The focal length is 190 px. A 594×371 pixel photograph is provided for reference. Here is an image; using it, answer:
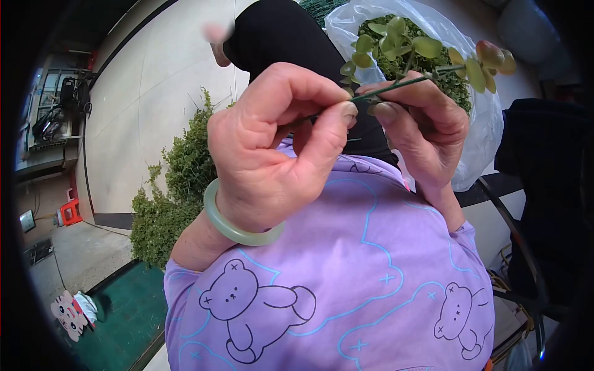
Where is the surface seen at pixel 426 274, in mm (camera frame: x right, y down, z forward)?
(117, 91, 144)

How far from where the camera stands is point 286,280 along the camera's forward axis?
0.14m

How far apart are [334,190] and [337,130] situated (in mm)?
123

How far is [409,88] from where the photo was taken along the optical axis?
0.09m

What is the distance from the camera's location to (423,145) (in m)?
0.11

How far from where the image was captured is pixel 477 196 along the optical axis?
702mm

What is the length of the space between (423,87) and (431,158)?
53 mm

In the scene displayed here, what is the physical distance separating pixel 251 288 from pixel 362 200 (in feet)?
0.47

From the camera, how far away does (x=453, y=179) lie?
12.78 inches

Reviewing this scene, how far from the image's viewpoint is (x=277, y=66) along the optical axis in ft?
0.24

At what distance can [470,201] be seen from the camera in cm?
70.2

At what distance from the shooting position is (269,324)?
0.394ft

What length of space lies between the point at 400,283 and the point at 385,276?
0.02 m

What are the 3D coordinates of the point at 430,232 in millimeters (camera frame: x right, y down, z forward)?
(127, 52, 161)

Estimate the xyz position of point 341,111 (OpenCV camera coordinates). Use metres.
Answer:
(0.019, -0.038, 0.097)

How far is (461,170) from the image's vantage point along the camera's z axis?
32.1cm

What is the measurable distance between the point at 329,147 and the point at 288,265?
0.357 feet
